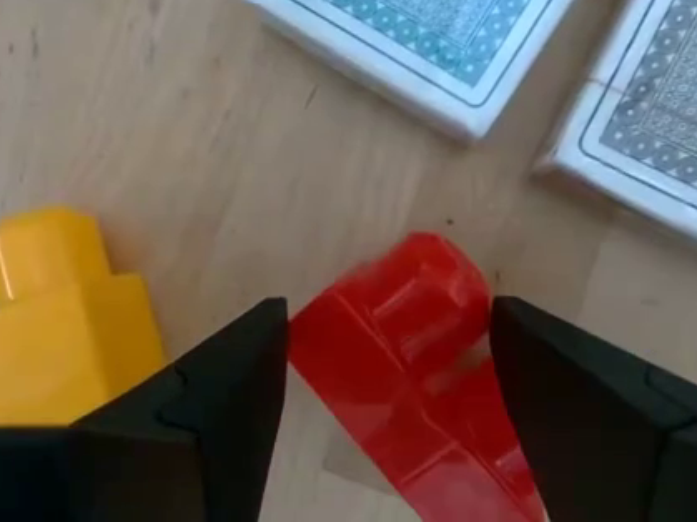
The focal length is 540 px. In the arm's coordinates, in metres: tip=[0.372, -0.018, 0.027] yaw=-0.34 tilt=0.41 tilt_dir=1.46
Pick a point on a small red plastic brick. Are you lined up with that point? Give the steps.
Small red plastic brick: pixel (388, 329)
Spot straight below the gripper: (388, 317)
Gap right in the image ≈ 0.000 m
Gap up in the image ≈ -0.002 m
Image right, in the arm's axes = (cos(yaw), sin(yaw)) = (cos(-0.34), sin(-0.34)) = (0.943, -0.333)
Image up, in the arm's axes = (-sin(yaw), cos(yaw)) = (0.333, 0.943)
Move = gap right * image right + gap up * image up = 0.000 * (0.943, -0.333) + (-0.002) * (0.333, 0.943) = (-0.001, -0.002) m
New position = tip + move = (0.372, -0.018) + (-0.001, -0.002) = (0.371, -0.020) m
Distance to move = sqrt((-0.001)^2 + (-0.002)^2) = 0.002 m
Lined up (within 0.02 m)? 0.002 < 0.02, so yes
